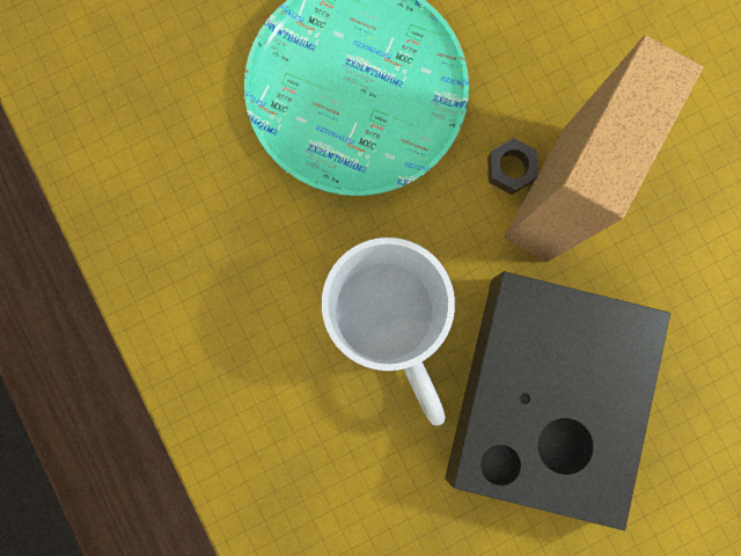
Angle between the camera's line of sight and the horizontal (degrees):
84
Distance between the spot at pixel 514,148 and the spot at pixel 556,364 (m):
0.15
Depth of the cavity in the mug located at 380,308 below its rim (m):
0.07
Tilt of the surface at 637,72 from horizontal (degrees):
0
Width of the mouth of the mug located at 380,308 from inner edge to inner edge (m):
0.07
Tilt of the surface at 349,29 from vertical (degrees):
90
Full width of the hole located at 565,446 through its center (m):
0.04
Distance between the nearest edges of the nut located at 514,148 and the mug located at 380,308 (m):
0.08
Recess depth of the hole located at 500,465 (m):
0.03
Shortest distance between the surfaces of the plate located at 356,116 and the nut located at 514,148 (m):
0.03
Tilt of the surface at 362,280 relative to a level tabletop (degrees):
0
